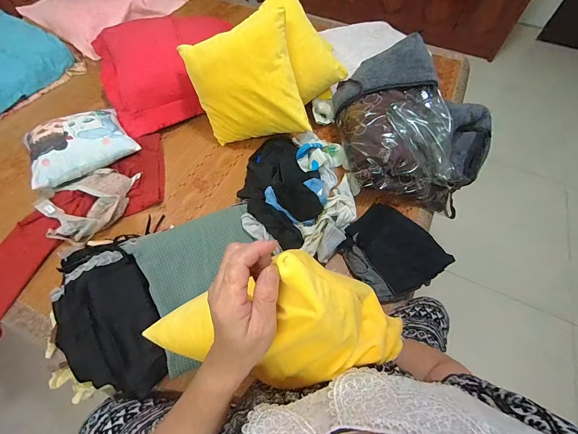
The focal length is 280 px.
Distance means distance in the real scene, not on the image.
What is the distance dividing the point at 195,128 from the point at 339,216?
0.631m

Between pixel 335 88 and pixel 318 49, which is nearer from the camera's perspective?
pixel 318 49

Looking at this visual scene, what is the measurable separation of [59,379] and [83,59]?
4.089 feet

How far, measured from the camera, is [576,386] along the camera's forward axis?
1.163 meters

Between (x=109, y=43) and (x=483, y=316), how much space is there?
1.982 m

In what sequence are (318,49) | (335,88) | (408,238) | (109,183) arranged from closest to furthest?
1. (408,238)
2. (109,183)
3. (318,49)
4. (335,88)

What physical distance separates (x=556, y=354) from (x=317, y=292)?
1.538 metres

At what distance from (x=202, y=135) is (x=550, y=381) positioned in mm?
1757

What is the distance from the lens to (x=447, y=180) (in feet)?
2.675

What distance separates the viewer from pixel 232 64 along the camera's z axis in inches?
32.48

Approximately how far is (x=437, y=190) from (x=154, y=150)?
91.8cm

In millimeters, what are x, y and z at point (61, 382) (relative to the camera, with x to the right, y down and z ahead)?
(-487, 356, 608)

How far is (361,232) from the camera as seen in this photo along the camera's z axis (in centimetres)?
77.7

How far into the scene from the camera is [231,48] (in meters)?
0.812

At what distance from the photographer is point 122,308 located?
62.8 cm

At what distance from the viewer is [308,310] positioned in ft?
0.857

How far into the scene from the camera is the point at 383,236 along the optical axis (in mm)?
773

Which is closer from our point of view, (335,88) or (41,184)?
(41,184)

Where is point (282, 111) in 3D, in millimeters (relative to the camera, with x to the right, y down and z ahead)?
(-21, -332, 893)

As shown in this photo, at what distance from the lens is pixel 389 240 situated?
2.529 feet

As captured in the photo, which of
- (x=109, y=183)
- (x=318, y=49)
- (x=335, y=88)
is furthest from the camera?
(x=335, y=88)

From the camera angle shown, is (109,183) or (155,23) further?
(155,23)

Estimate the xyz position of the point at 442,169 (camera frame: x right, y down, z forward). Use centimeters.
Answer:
(43.6, -13.6, 80.5)
